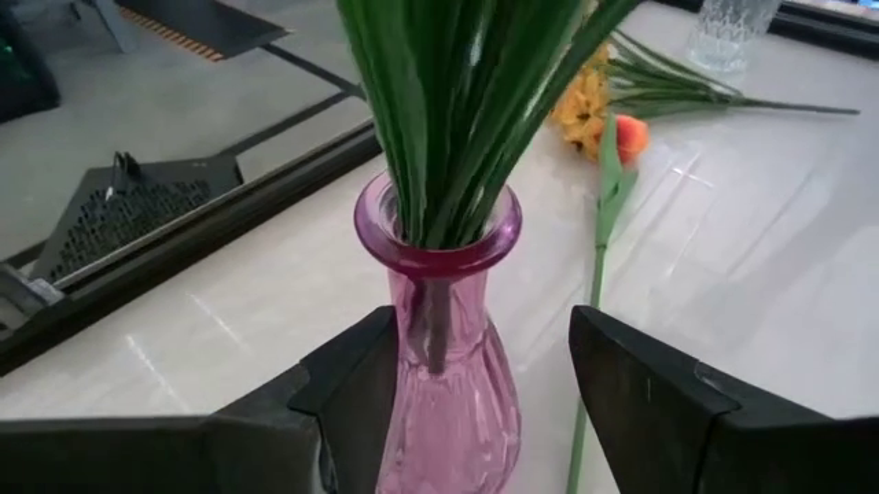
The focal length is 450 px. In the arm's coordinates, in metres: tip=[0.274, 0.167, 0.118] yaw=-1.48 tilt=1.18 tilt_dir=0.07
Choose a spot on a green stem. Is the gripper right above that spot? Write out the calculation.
Green stem: at (574, 467)
Going straight down, the gripper lands at: (484, 329)
Error right in the image ≈ 0.051 m
Error up in the image ≈ 0.012 m (measured parallel to the ground, though from here the point appears below the landing spot)
Image right, in the arm's axes = (cos(yaw), sin(yaw)) = (cos(-1.48), sin(-1.48)) = (0.091, -0.996)
Image up, in the arm's axes = (-sin(yaw), cos(yaw)) = (0.996, 0.091)
Move = error right × image right + error up × image up = 0.051 × (0.091, -0.996) + 0.012 × (0.996, 0.091) = (0.017, -0.050) m
New position = tip + move = (0.274, 0.167) + (0.017, -0.050) = (0.291, 0.117) m
Distance to move = √(0.017² + (-0.050)²) = 0.053 m
Lined up (within 0.02 m)? 0.053 ≥ 0.02, so no
